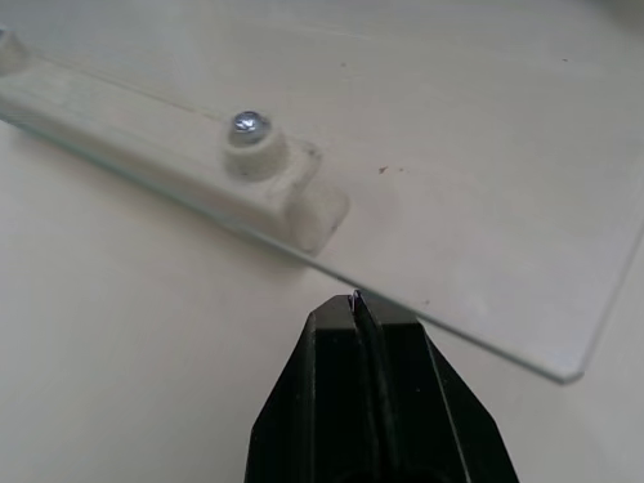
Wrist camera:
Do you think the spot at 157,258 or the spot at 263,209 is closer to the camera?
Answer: The spot at 263,209.
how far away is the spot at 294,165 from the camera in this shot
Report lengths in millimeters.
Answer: 105 millimetres.
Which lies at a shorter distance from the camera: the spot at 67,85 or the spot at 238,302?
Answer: The spot at 238,302.
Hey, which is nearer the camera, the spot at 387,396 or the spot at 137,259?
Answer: The spot at 387,396.
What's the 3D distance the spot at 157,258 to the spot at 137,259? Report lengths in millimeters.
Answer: 7 millimetres.
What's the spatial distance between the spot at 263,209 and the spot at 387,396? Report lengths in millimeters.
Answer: 52 millimetres.
